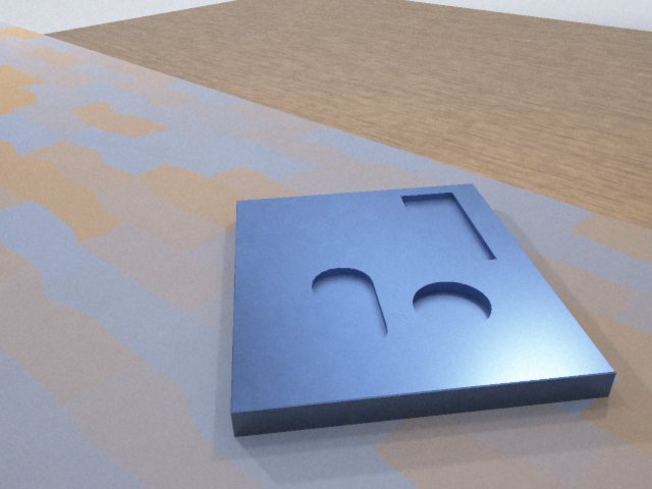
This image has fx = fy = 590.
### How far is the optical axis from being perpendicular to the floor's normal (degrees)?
32

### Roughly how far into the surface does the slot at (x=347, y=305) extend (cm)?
0.4

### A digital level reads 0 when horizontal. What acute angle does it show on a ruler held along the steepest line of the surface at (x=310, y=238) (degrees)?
0

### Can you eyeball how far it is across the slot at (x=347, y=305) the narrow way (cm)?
3.1

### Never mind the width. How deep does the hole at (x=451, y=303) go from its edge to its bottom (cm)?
0.5

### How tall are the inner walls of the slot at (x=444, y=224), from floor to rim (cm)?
0.4

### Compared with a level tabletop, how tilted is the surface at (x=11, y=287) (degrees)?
0

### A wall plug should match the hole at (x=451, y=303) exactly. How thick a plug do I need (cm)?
3.7

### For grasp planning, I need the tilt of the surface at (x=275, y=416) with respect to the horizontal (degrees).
90

